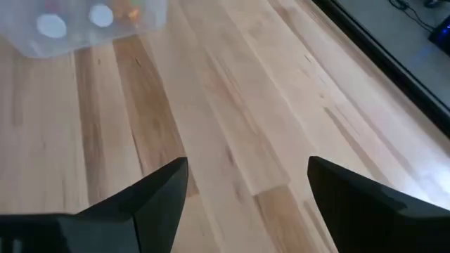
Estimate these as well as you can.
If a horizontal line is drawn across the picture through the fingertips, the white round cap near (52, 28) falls above it.
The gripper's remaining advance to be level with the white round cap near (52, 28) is 16 centimeters.
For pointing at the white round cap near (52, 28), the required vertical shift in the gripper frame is up.
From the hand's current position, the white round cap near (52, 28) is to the left.
